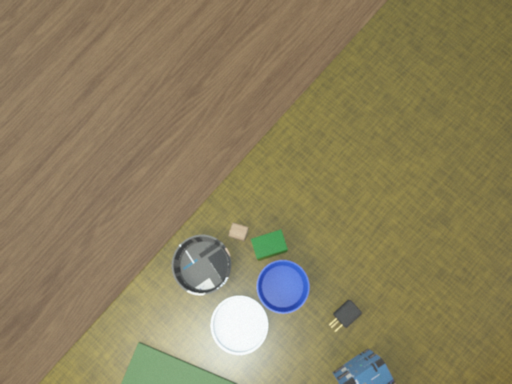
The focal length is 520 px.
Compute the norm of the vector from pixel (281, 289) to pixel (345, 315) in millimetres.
109
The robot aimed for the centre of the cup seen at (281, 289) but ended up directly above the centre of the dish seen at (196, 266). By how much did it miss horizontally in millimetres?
133
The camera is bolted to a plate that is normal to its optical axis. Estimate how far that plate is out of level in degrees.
10
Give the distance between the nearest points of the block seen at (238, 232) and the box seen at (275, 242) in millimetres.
13
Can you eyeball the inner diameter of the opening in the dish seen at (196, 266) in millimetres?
90
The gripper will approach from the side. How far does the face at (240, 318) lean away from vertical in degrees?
90
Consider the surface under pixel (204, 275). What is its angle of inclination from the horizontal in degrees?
0
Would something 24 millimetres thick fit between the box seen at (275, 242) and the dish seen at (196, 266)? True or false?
true
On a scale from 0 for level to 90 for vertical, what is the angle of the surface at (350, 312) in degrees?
0
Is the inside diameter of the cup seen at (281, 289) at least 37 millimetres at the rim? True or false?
true
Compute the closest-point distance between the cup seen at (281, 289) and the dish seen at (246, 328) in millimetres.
10
